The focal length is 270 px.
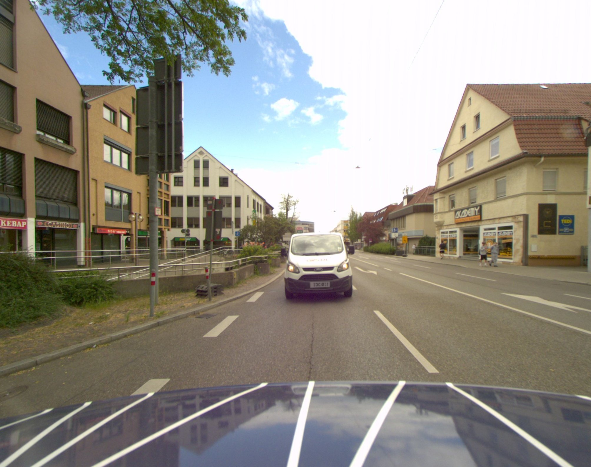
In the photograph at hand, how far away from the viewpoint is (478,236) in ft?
78.6

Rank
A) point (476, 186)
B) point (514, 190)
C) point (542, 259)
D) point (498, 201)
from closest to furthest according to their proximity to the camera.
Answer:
point (542, 259)
point (514, 190)
point (498, 201)
point (476, 186)

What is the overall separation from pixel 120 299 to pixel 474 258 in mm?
24829

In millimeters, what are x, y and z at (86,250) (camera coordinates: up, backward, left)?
(-1210, -18996, 13947)

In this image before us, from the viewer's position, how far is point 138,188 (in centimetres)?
2472

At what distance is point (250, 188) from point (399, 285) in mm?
36767

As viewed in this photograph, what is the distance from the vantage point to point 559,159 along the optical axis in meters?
15.8

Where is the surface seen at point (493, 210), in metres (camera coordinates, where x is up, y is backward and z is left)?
(1.70, -19.53, -15.15)

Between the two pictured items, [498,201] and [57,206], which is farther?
[498,201]

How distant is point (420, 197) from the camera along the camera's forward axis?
43835mm

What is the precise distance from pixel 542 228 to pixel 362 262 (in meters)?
12.2

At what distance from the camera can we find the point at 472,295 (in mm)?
7676

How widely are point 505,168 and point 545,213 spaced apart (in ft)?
12.9

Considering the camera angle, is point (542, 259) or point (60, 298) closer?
point (60, 298)

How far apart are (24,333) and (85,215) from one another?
55.7ft

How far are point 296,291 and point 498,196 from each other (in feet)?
65.8

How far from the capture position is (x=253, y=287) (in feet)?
34.8

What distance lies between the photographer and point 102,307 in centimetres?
702

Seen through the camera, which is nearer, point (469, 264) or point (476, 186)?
point (469, 264)

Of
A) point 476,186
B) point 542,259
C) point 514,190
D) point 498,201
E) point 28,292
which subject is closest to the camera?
point 28,292

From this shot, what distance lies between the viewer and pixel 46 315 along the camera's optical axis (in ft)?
18.5

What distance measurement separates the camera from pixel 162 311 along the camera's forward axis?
6.89m

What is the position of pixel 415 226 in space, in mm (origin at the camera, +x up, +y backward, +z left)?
(1031, -43520, -20115)
